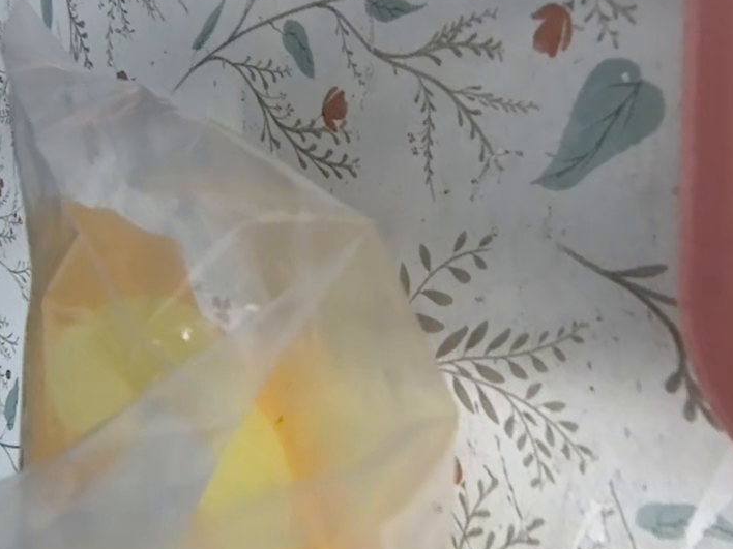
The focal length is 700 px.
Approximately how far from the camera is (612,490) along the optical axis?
5.70 inches

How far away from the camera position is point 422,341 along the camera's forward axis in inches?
7.22

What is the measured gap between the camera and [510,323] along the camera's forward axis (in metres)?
0.16

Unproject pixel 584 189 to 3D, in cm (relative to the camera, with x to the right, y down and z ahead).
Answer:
(4.8, -1.7, 14.6)

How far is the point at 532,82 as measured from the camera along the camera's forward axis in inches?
6.07

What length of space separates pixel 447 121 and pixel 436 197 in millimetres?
18

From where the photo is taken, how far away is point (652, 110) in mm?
134

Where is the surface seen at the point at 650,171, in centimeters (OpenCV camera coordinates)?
(5.8, -2.0, 13.4)

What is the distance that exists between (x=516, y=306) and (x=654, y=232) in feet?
0.12

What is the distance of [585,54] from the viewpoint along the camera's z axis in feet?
0.47

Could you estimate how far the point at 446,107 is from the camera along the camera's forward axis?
17.4cm

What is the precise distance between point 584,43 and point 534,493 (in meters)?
0.10

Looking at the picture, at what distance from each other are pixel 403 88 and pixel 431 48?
1.3 cm

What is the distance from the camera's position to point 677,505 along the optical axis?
0.441 feet

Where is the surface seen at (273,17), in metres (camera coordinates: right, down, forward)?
(-0.029, -0.078, 0.225)

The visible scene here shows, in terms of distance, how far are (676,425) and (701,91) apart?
6.1cm

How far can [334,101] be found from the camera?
206 millimetres
